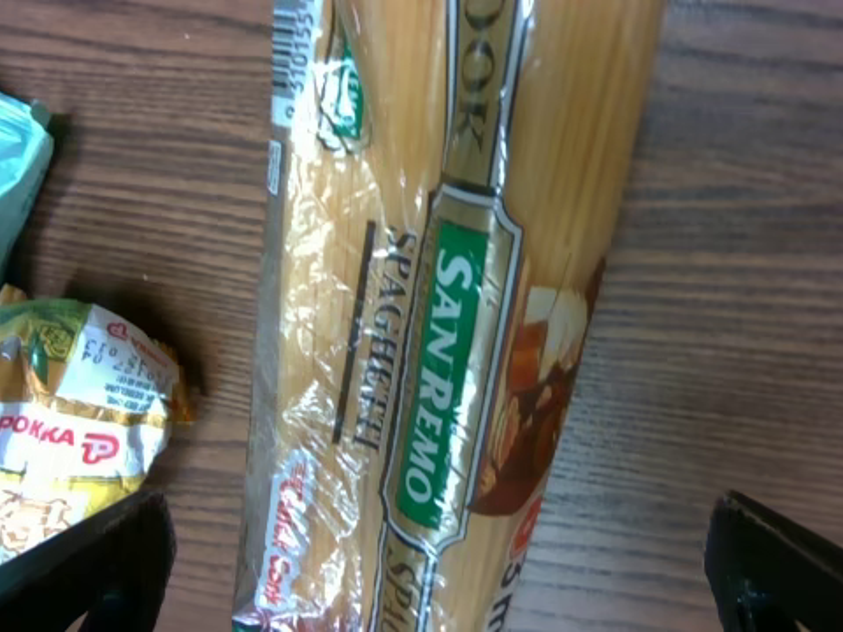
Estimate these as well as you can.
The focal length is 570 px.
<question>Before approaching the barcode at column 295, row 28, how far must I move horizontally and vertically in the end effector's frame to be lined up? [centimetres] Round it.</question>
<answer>left 3 cm and up 8 cm</answer>
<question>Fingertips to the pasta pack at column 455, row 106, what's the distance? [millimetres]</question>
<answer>71 mm</answer>
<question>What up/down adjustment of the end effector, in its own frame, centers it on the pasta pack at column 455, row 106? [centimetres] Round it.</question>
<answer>up 6 cm</answer>
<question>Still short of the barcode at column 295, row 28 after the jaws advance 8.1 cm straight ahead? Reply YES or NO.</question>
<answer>NO</answer>
